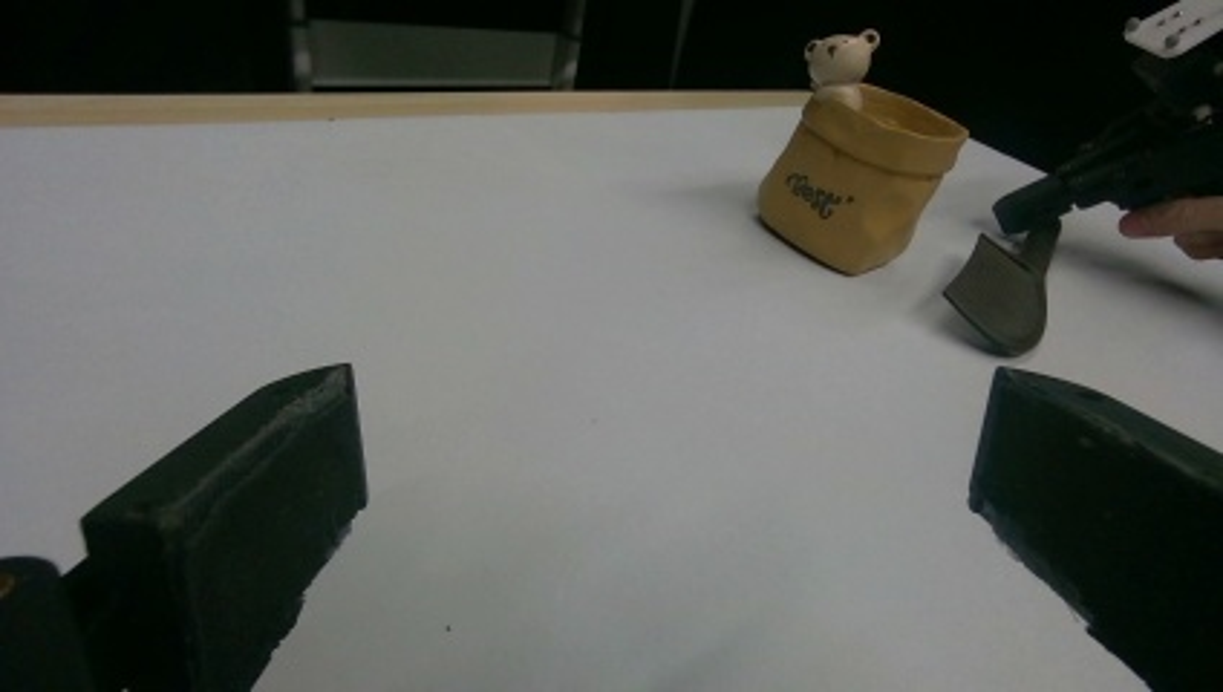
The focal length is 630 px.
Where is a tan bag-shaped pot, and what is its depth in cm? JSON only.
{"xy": [863, 162], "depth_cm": 29.6}
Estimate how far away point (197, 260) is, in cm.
23.0
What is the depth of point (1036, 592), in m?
0.191
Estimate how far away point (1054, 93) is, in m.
1.210
